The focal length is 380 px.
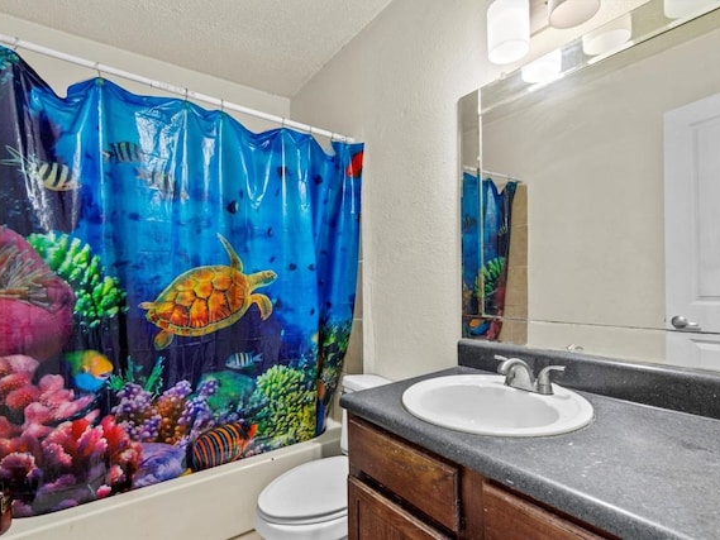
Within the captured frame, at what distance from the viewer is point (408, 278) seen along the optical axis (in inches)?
63.8

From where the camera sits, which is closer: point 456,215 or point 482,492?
point 482,492

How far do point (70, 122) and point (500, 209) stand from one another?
1.52 metres

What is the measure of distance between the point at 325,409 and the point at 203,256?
0.95 metres

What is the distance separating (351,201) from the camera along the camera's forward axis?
1.89m

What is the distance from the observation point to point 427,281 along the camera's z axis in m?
1.53

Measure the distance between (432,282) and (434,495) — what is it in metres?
0.84

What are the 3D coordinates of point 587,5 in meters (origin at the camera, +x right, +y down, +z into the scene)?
(0.62, -0.72, 1.01)

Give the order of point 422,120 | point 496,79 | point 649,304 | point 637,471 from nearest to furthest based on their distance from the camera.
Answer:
1. point 637,471
2. point 649,304
3. point 496,79
4. point 422,120

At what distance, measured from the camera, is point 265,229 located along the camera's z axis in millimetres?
1711

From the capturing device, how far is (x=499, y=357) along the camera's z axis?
1.21 metres

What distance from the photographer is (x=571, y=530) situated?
1.85 feet

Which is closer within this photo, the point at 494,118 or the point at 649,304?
the point at 649,304

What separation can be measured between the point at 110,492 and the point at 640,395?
5.78ft

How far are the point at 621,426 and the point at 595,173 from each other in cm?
68

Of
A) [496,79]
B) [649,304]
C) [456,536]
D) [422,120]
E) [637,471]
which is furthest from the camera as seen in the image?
[422,120]

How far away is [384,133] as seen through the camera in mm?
1744

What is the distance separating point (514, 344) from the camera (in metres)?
1.21

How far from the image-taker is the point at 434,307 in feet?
4.91

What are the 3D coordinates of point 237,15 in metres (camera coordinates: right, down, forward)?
(-0.57, -1.18, 1.76)

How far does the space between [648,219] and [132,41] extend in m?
2.40

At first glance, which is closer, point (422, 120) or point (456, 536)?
point (456, 536)

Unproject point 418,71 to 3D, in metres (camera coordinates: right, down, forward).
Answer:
(0.24, -0.83, 1.56)
